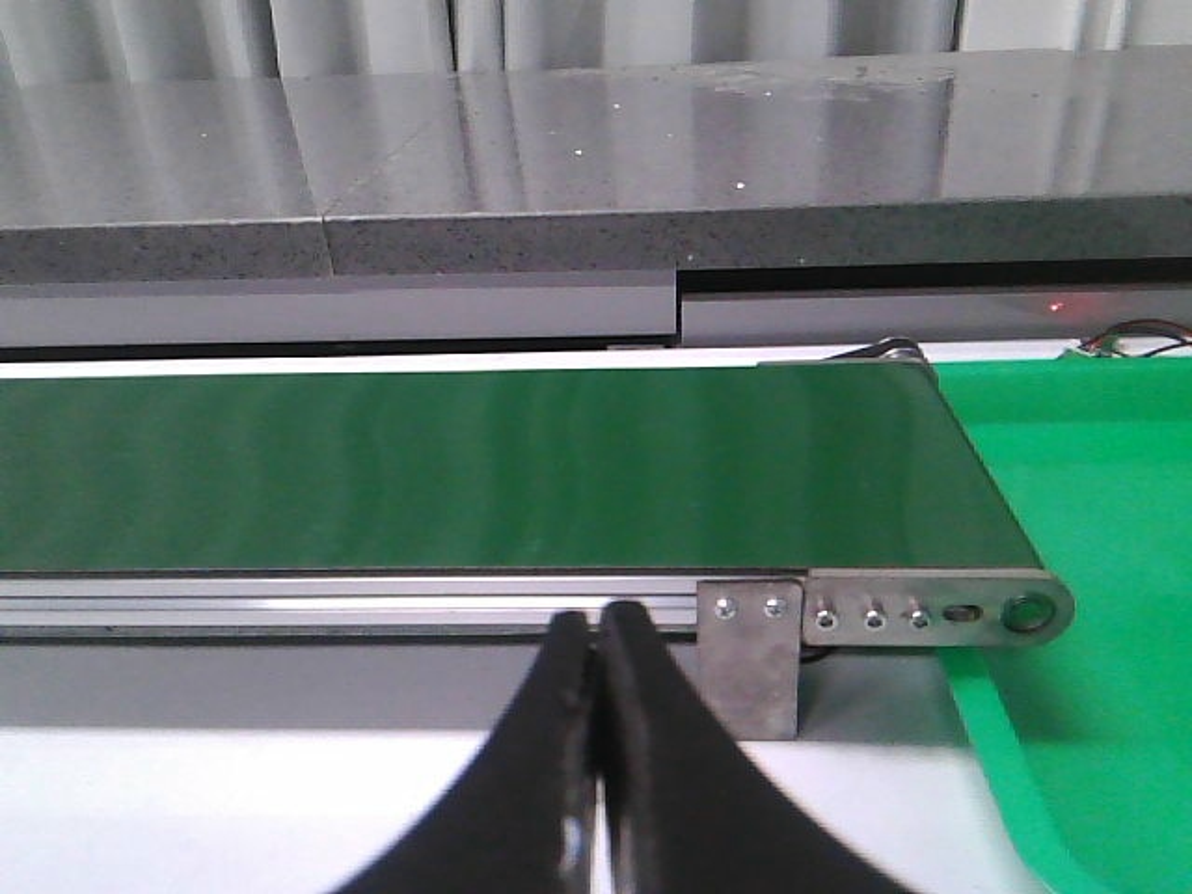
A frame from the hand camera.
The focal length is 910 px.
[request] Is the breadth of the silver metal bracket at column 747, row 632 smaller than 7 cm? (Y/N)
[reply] Y
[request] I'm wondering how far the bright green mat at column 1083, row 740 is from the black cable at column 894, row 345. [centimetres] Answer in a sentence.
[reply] The black cable at column 894, row 345 and the bright green mat at column 1083, row 740 are 31.3 cm apart.
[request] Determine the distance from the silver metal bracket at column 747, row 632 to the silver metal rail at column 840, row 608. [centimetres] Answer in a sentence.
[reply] The distance of the silver metal bracket at column 747, row 632 from the silver metal rail at column 840, row 608 is about 3.1 cm.
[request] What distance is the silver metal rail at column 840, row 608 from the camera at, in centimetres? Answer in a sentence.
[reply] From the lens, the silver metal rail at column 840, row 608 is about 29.0 cm away.
